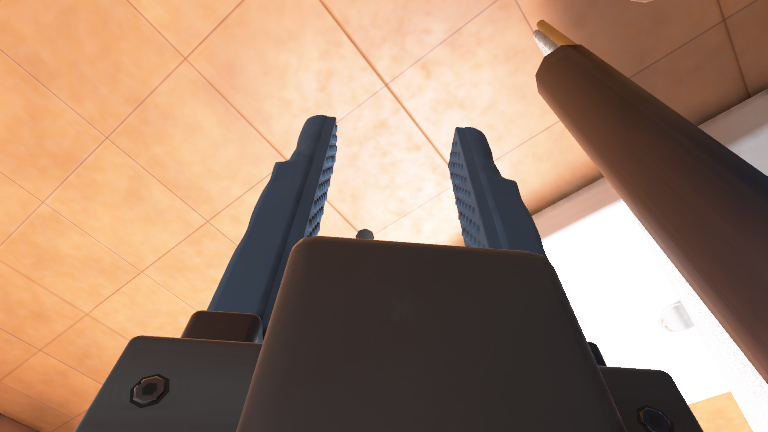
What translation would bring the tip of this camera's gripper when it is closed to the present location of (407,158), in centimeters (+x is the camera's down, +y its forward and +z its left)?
(-12.2, 97.2, -5.8)

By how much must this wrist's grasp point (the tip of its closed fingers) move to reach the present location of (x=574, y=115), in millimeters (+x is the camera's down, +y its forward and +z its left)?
(-11, 5, -71)

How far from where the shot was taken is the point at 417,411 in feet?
0.11

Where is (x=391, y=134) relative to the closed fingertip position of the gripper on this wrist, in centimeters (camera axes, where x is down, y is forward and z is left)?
(-17.8, 93.5, -1.5)

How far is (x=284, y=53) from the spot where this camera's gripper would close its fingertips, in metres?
0.93

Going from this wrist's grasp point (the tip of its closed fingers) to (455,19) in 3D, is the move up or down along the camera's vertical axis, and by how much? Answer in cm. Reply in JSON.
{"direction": "up", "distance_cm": 39.8}

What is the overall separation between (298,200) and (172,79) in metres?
1.09

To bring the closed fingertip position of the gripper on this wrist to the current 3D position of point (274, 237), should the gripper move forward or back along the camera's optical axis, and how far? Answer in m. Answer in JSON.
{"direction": "back", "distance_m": 0.067}

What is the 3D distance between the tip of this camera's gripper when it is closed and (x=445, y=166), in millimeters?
1000

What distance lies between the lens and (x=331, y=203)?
4.018 feet

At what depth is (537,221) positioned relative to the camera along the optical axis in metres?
1.18

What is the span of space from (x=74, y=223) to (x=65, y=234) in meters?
0.06

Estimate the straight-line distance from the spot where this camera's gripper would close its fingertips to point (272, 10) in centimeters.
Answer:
91.7

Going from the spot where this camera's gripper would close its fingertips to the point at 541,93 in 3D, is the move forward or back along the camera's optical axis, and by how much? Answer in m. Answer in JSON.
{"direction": "forward", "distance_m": 0.051}

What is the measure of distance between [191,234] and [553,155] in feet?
3.44

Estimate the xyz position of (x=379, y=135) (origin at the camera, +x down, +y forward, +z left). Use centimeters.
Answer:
(-20.4, 110.3, 1.1)

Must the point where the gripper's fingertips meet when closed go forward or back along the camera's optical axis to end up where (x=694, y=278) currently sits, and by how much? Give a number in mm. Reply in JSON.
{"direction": "back", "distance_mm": 63}

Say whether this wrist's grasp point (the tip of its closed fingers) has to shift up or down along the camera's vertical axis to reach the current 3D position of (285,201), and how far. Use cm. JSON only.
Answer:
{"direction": "down", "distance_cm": 2.5}

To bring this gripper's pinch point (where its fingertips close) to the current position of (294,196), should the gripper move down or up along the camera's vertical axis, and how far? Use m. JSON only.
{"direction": "down", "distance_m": 0.023}

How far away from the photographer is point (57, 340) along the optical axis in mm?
1602
